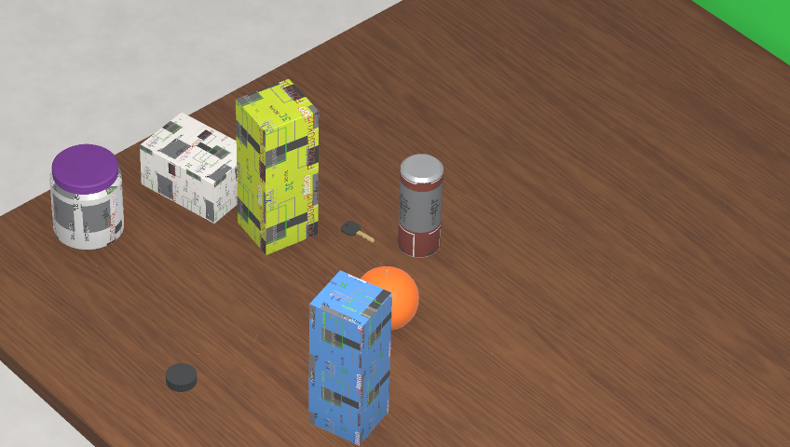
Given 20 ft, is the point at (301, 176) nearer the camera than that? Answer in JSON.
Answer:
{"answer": true}
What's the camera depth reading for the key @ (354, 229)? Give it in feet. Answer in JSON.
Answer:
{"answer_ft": 12.4}
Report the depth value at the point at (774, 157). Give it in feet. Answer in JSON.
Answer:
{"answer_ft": 12.9}
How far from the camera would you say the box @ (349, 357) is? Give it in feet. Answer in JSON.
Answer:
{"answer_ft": 11.3}
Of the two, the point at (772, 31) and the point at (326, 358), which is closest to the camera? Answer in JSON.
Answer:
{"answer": "point at (326, 358)"}
